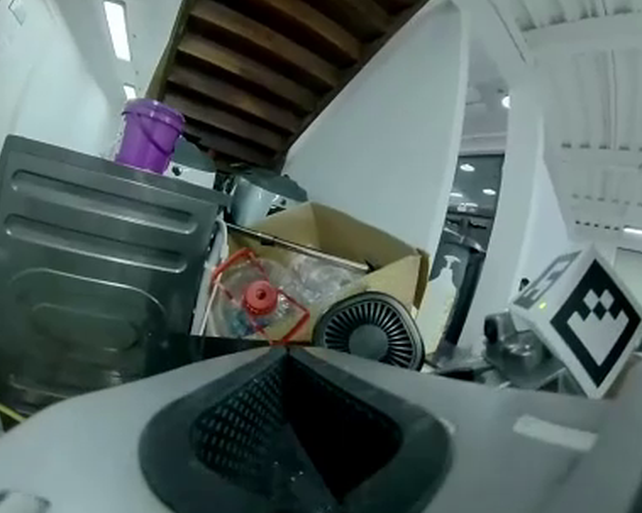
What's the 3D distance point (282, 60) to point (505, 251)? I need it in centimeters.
210.3 centimeters
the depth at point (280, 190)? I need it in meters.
1.591 meters
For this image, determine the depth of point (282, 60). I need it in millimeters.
1502 millimeters
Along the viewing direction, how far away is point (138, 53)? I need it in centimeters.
225.6 centimeters
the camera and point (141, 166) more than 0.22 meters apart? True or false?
true
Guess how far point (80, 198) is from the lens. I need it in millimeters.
375 millimeters
